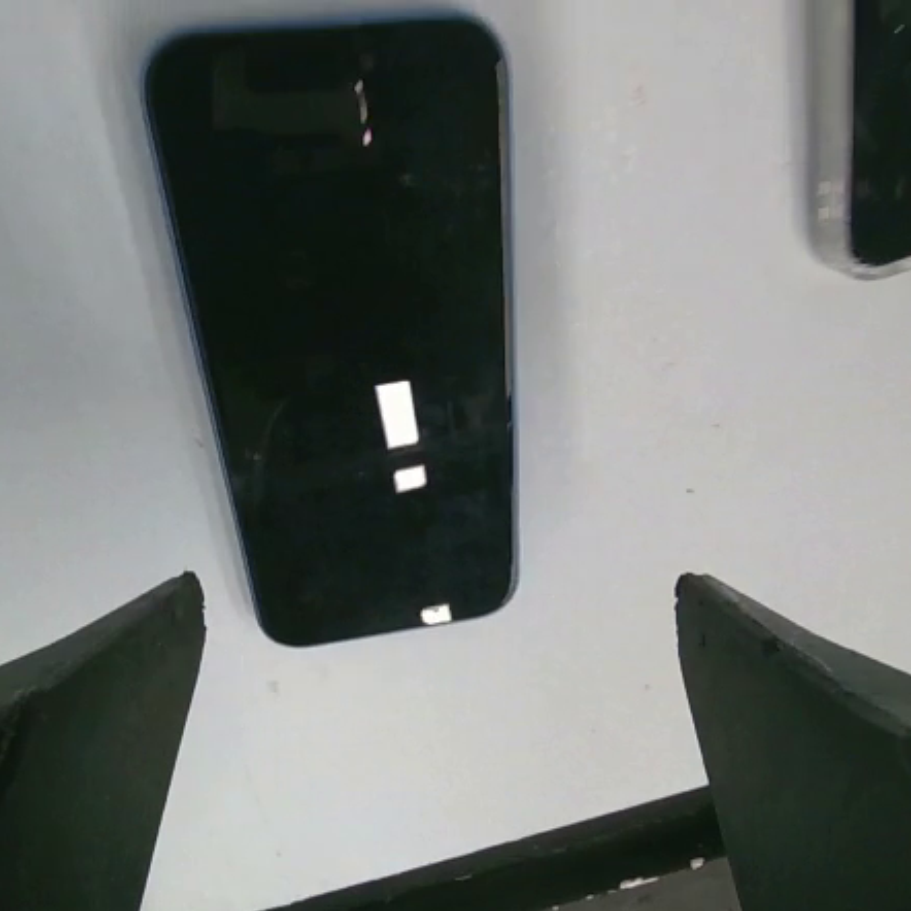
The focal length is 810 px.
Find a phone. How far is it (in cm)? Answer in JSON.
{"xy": [330, 155], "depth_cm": 16.3}
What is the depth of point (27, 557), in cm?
19.8
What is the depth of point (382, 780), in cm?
25.9
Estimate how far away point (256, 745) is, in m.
0.241
